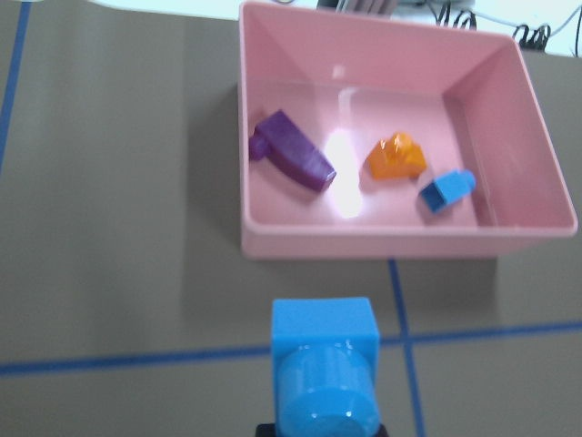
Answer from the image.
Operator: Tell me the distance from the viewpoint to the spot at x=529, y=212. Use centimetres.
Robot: 45 cm.
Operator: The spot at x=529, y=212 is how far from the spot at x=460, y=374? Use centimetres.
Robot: Estimated: 19 cm.
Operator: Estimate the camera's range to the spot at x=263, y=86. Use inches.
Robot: About 20 in from the camera.
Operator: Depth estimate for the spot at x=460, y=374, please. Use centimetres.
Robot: That's 43 cm.
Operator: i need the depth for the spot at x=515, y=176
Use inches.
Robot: That's 19 in.
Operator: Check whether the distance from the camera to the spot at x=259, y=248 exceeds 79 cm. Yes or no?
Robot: No.
